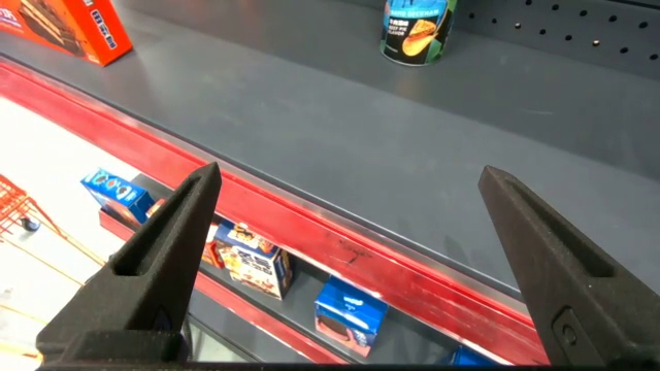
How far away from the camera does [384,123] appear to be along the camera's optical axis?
31.4 cm

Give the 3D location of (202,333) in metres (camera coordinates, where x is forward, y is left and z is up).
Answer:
(0.946, 0.351, -0.419)

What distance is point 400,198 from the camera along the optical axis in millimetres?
265

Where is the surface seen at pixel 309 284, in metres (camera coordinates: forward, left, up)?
(0.594, 0.031, -0.177)

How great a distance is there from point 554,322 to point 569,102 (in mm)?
351

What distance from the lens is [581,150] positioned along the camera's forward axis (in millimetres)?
308

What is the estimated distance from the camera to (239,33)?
394 mm

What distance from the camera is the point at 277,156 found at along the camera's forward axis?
0.282 metres

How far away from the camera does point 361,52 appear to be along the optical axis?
1.238ft

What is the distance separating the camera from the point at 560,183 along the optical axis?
0.282 metres

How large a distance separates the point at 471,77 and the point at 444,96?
48 millimetres

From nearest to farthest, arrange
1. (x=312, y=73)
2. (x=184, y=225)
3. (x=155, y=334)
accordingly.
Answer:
(x=155, y=334), (x=184, y=225), (x=312, y=73)

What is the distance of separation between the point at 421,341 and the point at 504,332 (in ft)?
1.205

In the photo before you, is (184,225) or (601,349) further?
(184,225)

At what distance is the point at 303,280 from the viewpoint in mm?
599

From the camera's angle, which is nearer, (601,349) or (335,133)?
(601,349)

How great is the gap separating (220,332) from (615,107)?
964 mm

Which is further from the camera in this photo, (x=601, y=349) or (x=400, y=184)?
(x=400, y=184)

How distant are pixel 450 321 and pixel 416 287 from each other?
1.49 inches

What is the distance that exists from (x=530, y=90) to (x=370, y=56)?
17.4 cm

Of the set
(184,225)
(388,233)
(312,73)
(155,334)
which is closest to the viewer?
(155,334)

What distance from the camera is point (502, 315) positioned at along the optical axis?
0.235m

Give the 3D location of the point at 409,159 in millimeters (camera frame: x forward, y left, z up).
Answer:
(290, -71, 22)
